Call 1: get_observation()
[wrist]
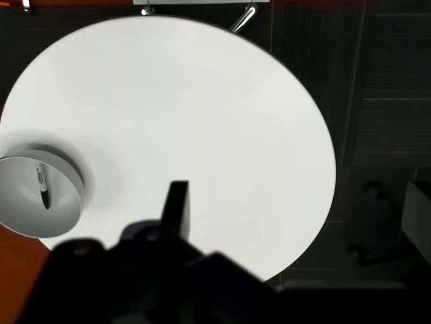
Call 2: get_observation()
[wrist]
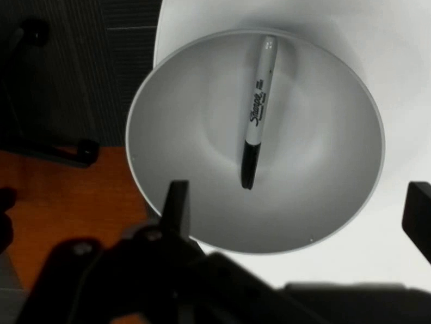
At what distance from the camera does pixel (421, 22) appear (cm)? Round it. Looks like 27 centimeters.
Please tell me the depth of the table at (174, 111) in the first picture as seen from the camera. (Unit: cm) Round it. Roughly 65 centimeters.
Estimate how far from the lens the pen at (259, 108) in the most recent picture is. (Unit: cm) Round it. 30 centimeters from the camera.
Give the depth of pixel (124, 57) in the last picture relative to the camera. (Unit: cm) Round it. I'd estimate 104 centimeters.
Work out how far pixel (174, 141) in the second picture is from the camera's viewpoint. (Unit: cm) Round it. Depth: 34 centimeters.
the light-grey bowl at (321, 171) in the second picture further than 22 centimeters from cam yes
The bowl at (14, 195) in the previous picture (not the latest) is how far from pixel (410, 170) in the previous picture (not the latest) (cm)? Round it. About 140 centimeters.
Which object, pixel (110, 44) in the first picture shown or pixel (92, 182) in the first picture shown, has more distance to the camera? The farther one is pixel (92, 182) in the first picture shown.
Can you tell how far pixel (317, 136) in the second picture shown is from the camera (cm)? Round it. About 32 centimeters from the camera.
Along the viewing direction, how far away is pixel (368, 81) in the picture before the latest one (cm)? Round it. 138 centimeters, roughly.
